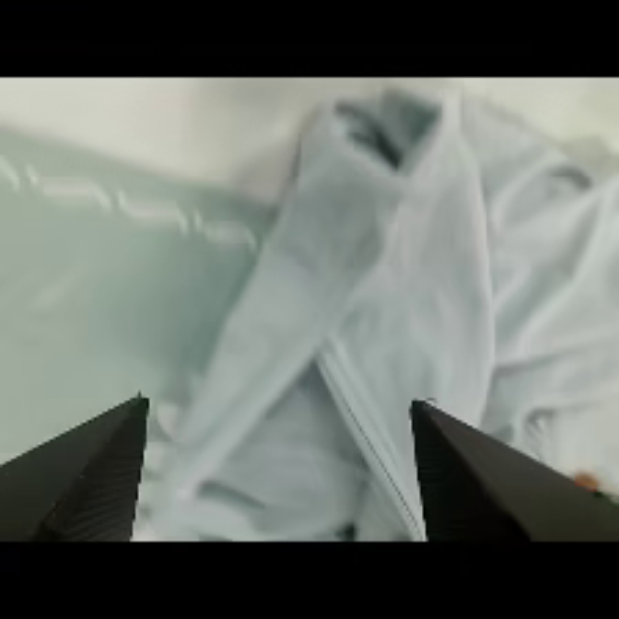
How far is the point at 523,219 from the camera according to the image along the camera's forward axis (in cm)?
40.4

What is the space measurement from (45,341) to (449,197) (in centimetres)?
22.5

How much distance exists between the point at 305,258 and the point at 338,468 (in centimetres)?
12.2

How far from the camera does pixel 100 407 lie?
280 millimetres

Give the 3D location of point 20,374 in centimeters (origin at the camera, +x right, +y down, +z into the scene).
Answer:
(-10.4, 2.1, 25.9)

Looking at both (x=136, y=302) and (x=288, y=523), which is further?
(x=288, y=523)

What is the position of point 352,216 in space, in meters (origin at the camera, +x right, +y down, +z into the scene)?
(0.032, -0.052, 0.334)

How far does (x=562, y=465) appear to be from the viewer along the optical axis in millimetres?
495

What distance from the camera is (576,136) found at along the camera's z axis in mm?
410

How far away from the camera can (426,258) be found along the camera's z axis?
1.206 ft

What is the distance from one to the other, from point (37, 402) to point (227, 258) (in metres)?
0.10

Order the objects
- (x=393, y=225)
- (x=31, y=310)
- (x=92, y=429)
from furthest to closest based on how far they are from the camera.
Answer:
(x=393, y=225) > (x=31, y=310) > (x=92, y=429)

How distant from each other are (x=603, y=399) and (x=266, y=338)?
1.024 ft

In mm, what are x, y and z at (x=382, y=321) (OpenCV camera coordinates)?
(51, 1, 359)

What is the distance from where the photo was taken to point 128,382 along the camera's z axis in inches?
11.23

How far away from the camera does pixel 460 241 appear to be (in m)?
0.38

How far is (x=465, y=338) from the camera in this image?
38.8cm

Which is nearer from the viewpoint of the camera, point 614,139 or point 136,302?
point 136,302

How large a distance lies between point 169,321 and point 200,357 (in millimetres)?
24

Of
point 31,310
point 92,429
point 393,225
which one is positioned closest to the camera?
point 92,429

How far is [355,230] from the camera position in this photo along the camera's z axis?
33.6cm

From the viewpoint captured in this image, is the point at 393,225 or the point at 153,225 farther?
the point at 393,225

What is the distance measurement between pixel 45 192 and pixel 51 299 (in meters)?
0.04
